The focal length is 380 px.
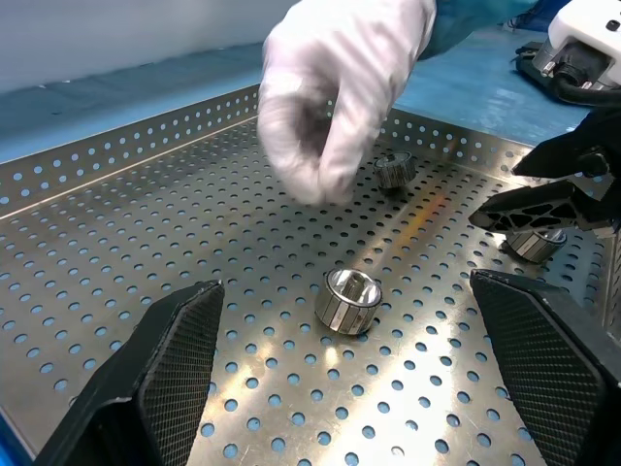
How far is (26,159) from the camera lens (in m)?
0.28

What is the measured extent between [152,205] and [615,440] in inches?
12.26

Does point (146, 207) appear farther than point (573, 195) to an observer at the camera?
Yes

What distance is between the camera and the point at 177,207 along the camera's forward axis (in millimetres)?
307

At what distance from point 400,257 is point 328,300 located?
8.0cm

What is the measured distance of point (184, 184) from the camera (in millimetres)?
335

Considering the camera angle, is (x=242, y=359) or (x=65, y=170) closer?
(x=242, y=359)

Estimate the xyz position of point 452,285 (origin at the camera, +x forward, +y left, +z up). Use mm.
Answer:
(255, -95, -33)

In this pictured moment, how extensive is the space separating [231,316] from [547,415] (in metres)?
0.18

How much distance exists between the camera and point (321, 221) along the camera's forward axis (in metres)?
0.30

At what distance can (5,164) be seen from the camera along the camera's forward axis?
27.1 centimetres

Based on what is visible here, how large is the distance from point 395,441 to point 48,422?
0.16 metres

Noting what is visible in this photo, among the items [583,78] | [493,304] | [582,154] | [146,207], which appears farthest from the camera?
[146,207]

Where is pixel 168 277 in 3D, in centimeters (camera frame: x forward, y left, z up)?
(24.8, 9.3, -2.6)

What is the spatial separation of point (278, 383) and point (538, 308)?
0.14 metres

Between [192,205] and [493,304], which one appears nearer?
[493,304]

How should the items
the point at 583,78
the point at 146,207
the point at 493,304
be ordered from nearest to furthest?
1. the point at 493,304
2. the point at 583,78
3. the point at 146,207

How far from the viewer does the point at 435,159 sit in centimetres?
40.7

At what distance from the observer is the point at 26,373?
0.626ft

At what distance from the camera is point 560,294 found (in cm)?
7.8

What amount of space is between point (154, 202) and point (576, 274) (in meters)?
0.33

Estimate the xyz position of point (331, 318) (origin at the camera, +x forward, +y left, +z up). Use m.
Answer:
(0.217, -0.012, -0.047)

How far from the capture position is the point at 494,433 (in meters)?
0.18
